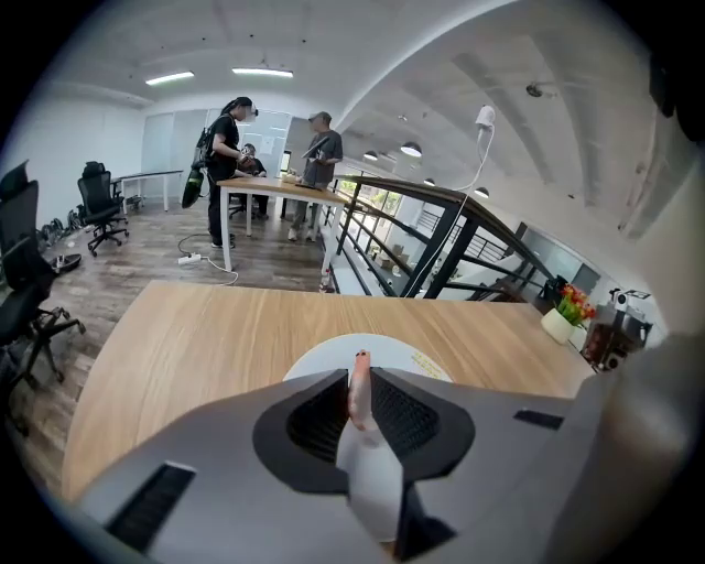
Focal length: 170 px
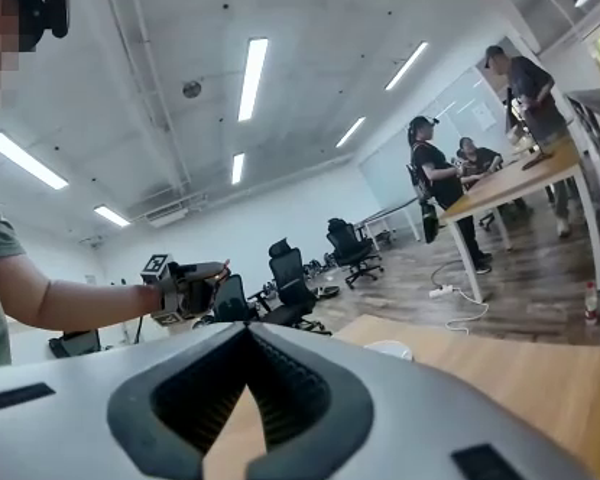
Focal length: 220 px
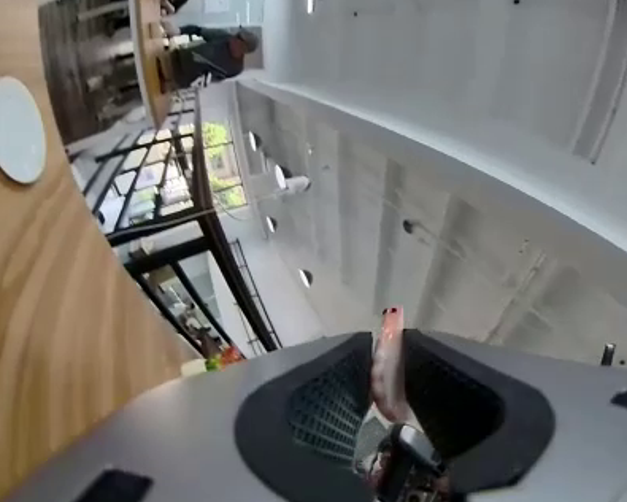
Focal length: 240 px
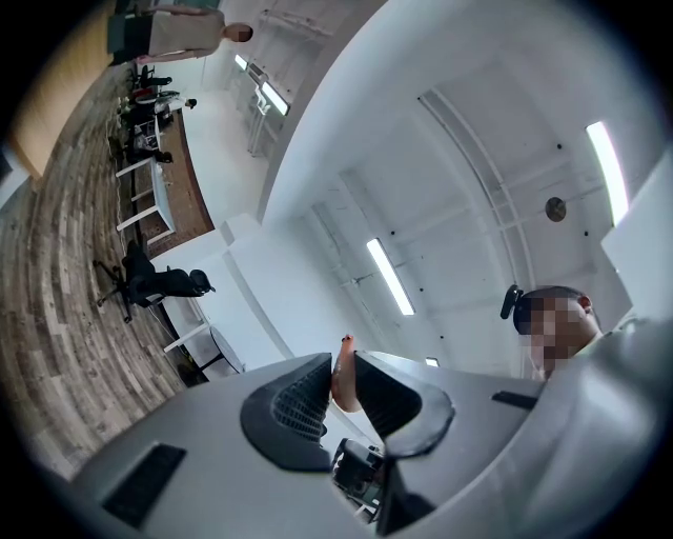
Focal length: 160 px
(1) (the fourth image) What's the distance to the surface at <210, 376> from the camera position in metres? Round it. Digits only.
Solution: 1.9
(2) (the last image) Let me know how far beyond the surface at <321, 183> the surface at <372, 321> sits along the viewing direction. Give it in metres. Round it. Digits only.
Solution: 0.9
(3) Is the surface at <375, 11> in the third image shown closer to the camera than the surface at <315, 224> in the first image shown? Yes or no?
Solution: No
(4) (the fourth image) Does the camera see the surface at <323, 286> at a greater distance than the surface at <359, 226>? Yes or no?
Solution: Yes
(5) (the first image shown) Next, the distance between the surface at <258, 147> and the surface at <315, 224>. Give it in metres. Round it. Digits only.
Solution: 3.2
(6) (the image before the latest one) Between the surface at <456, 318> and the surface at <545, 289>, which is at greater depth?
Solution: surface at <456, 318>
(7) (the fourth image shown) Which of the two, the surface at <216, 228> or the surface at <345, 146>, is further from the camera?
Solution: surface at <216, 228>
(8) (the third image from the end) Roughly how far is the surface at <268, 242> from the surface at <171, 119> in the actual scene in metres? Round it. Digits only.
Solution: 3.6
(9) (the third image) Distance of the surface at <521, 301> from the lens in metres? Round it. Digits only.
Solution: 2.1
